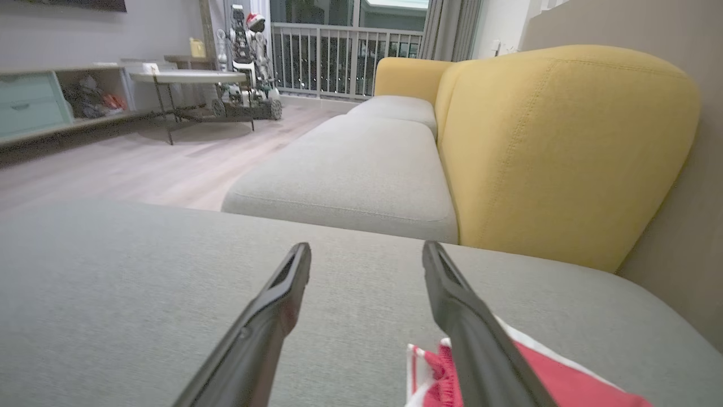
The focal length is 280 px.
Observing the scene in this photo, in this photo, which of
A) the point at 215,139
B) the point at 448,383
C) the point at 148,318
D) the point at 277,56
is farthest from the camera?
the point at 277,56

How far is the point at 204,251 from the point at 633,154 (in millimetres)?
668

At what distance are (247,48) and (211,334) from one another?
3148 millimetres

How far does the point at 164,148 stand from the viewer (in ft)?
6.421

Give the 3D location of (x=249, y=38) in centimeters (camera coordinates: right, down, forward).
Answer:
(-108.5, -182.0, 265.1)

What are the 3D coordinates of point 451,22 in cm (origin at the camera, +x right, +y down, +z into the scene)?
(101.3, -232.1, 311.6)

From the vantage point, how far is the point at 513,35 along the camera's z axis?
159.1 centimetres

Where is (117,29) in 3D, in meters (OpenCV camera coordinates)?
(-2.068, -1.660, 2.226)

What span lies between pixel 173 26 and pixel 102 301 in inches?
142.98

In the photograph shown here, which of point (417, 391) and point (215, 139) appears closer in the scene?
point (417, 391)

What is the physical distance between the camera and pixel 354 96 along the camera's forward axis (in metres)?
3.957

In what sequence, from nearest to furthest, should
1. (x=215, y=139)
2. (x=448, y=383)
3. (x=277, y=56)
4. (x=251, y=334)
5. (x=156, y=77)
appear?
(x=251, y=334)
(x=448, y=383)
(x=156, y=77)
(x=215, y=139)
(x=277, y=56)

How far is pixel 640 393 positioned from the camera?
0.802 ft

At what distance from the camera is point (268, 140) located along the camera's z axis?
2330 millimetres

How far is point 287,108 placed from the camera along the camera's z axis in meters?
3.714

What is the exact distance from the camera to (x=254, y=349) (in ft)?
0.215

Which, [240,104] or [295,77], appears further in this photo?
[295,77]

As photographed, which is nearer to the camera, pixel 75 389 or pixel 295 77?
pixel 75 389

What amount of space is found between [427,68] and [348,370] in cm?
284.0

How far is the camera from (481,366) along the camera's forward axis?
0.065 meters

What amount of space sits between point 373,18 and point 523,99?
151.64 inches

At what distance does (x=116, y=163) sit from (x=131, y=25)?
163.1 cm

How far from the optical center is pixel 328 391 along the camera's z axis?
22.6cm
